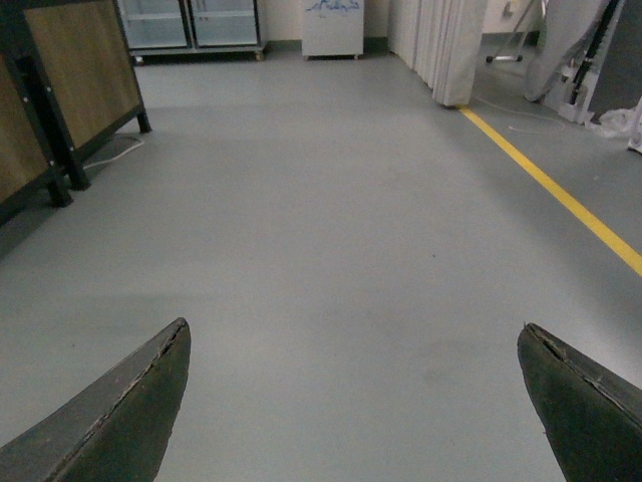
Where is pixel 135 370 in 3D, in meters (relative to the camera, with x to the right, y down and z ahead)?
(-0.036, 0.024, 0.077)

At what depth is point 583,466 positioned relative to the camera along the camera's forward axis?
0.256 feet

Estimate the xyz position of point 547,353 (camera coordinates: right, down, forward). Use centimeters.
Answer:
(5.0, 2.4, 8.7)

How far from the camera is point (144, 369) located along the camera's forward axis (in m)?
0.078

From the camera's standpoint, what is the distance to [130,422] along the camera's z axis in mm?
74

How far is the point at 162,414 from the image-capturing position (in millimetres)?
84

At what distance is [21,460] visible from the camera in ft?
0.192

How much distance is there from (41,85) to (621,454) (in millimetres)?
1597

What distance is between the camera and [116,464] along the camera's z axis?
0.231 ft

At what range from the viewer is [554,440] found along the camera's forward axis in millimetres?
86

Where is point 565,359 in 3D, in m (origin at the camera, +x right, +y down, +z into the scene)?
(0.051, 0.024, 0.082)

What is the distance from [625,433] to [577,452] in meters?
0.014

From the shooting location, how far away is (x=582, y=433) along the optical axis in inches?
3.07

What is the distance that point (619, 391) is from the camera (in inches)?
2.87
